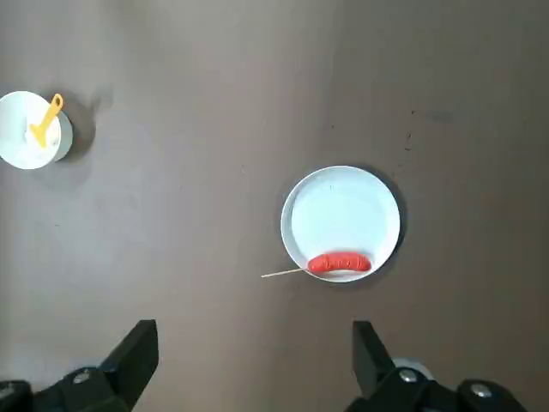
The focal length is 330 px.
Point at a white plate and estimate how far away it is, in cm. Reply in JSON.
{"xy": [340, 209], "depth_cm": 52.9}
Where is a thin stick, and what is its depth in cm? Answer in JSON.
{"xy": [298, 269], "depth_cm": 54.8}
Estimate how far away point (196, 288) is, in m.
0.569
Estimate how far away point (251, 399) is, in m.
0.586
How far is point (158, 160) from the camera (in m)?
0.546
